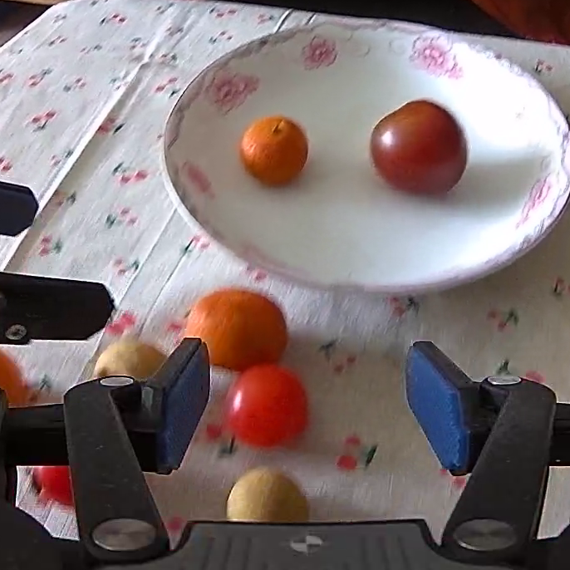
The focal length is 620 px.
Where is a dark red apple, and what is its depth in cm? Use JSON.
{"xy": [420, 149], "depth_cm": 24.6}
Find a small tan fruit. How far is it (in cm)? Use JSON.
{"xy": [262, 493], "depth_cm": 16.4}
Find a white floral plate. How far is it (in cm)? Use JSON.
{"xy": [336, 228], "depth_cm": 25.6}
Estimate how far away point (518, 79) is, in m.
0.284
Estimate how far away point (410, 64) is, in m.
0.317
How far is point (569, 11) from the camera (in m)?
0.435
